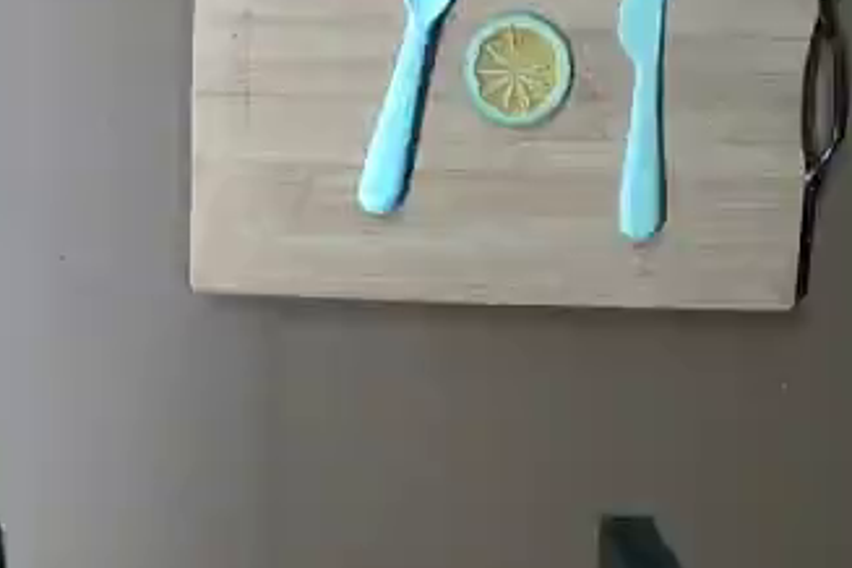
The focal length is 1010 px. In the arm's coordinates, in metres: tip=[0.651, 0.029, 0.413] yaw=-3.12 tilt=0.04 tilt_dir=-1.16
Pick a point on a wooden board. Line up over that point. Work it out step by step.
Wooden board: at (282, 196)
Going straight down, the gripper lands at: (363, 214)
Gap right in the picture ~ -0.044 m
Gap up in the picture ~ 0.010 m
Picture right, in the arm's axes = (cos(yaw), sin(yaw)) = (cos(-3.12), sin(-3.12)) = (-1.000, -0.022)
Picture up, in the arm's axes = (-sin(yaw), cos(yaw)) = (0.022, -1.000)
Move = gap right * picture right + gap up * picture up = -0.044 * (-1.000, -0.022) + 0.010 * (0.022, -1.000) = (0.044, -0.009) m
Target = tip + move = (0.651, 0.029) + (0.044, -0.009) = (0.695, 0.020) m
Distance to move = sqrt(0.044**2 + (-0.009)**2) = 0.045 m
Already lined up (within 0.02 m)? 0.045 >= 0.02, so no
